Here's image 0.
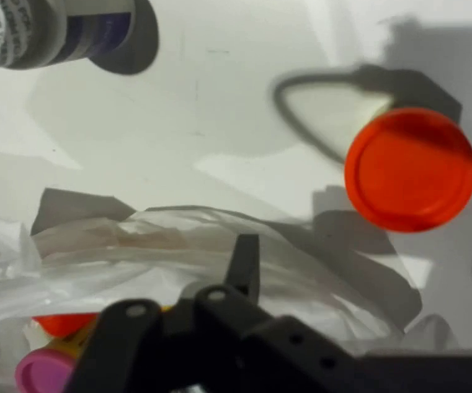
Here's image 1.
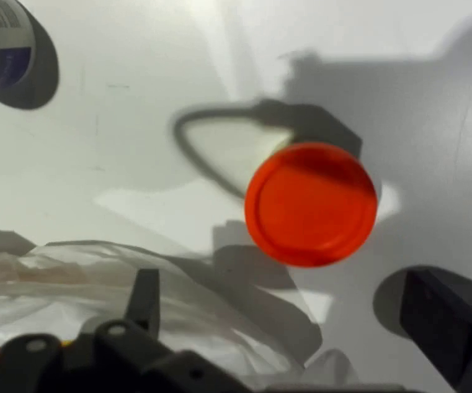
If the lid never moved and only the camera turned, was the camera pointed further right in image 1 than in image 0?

Yes.

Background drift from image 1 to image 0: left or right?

Right.

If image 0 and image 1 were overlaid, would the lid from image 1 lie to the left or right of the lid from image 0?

Left.

